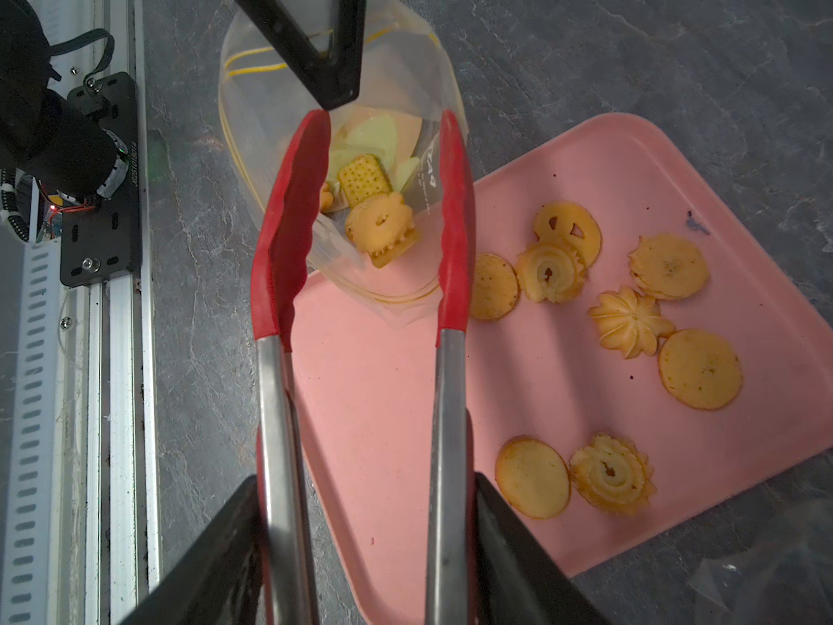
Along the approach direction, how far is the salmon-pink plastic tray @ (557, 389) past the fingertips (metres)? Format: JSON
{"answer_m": 0.114}
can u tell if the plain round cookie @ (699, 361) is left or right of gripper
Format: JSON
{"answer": "right"}
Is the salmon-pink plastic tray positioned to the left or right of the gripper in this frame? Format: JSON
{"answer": "right"}
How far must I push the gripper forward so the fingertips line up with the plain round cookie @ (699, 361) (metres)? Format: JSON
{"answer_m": 0.109}
